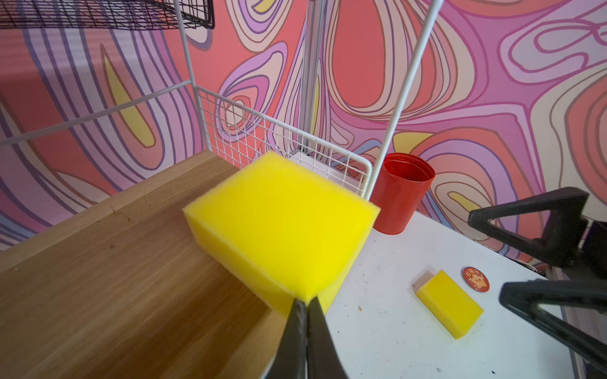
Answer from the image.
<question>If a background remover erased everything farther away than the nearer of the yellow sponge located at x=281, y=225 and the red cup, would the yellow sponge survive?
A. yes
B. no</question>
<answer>A</answer>
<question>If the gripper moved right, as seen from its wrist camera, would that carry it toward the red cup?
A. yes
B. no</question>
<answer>A</answer>
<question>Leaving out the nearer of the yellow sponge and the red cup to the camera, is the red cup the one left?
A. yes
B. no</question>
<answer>A</answer>
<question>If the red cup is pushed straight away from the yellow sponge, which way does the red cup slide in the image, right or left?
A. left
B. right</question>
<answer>B</answer>
